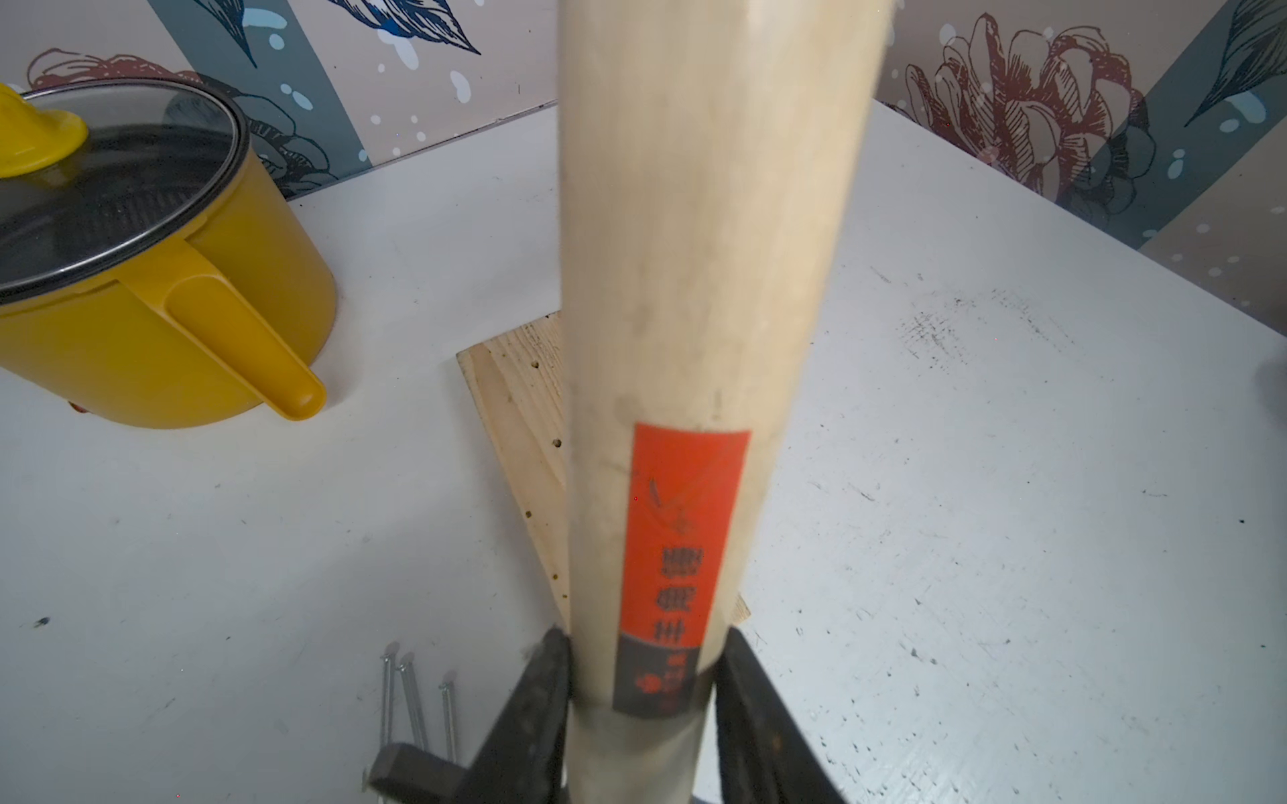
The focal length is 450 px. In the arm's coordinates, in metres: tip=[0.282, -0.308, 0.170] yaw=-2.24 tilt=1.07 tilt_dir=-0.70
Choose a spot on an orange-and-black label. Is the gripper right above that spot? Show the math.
Orange-and-black label: pixel (685, 550)
Where the gripper would land: (641, 648)
Error right in the picture ≈ 0.004 m
Error up in the picture ≈ 0.007 m
Picture right, in the arm's axes = (cos(yaw), sin(yaw)) = (cos(-2.24), sin(-2.24)) = (-0.620, -0.784)
Picture up, in the arm's axes = (-sin(yaw), cos(yaw)) = (0.784, -0.620)
Move = error right × picture right + error up × picture up = 0.004 × (-0.620, -0.784) + 0.007 × (0.784, -0.620) = (0.003, -0.007) m
Target = tip + move = (0.282, -0.308) + (0.003, -0.007) = (0.285, -0.315) m
Distance to move = √(0.003² + (-0.007)²) = 0.008 m
Lined up (within 0.02 m)? 0.008 < 0.02, so yes
